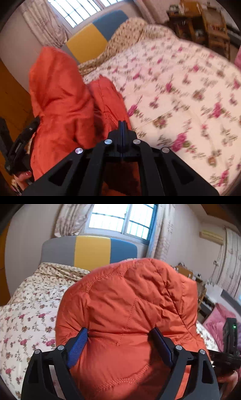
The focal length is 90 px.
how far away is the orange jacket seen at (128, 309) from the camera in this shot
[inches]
approx. 4.0 inches

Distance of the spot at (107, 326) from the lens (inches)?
approx. 3.9 inches

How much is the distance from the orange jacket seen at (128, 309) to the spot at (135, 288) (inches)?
approx. 1.0 inches

